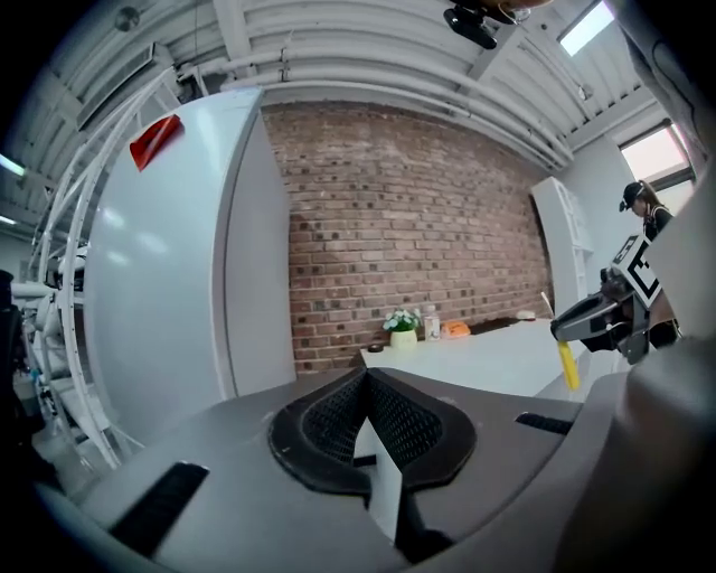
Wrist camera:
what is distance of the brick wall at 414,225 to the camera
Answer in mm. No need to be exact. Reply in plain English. Roughly 910 mm from the viewpoint.
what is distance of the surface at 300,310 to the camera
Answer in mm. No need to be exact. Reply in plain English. Roughly 784 mm from the viewpoint.
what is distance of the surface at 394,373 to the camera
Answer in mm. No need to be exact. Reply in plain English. Roughly 77 mm from the viewpoint.
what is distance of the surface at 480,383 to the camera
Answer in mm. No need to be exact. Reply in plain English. Roughly 371 mm from the viewpoint.
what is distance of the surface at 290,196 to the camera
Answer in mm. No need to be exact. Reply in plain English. Roughly 808 mm from the viewpoint.
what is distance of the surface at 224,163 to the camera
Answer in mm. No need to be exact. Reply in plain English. Roughly 205 mm from the viewpoint.
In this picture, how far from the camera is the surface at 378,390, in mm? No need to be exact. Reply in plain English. It's roughly 70 mm from the lens.
